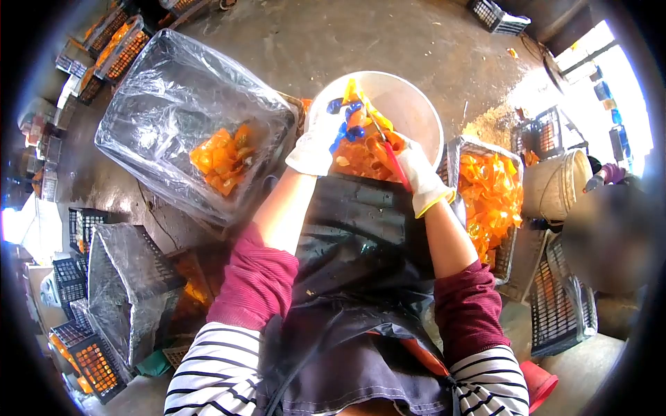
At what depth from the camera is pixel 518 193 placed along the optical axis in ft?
1.669

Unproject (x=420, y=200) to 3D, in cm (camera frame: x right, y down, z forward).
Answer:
(13.9, -0.3, 32.7)

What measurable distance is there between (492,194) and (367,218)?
44.9 centimetres

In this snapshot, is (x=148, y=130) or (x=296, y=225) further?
(x=148, y=130)

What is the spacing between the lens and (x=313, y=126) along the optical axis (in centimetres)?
31.1

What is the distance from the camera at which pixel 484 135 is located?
2.430 feet

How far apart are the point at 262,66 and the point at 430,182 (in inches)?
36.51

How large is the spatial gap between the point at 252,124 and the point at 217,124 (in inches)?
4.60

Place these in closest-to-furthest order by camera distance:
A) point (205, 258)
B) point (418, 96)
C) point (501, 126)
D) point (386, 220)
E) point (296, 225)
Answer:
point (296, 225) → point (386, 220) → point (418, 96) → point (205, 258) → point (501, 126)

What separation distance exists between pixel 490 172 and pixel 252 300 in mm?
674

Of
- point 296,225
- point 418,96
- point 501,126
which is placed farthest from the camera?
point 501,126

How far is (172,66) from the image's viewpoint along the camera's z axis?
329 mm

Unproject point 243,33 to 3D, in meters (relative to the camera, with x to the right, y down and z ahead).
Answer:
(-0.510, -0.950, 0.840)

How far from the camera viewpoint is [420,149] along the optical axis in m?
0.346

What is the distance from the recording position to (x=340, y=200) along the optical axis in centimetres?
35.2

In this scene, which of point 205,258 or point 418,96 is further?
point 205,258

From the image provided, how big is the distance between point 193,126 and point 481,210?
2.930ft

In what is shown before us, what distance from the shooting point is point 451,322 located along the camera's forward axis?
23.3 centimetres

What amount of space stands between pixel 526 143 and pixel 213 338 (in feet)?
4.427

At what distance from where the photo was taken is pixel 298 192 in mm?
307

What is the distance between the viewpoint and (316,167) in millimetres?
312

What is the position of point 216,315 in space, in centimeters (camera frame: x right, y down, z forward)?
(-13.4, 12.8, 19.1)
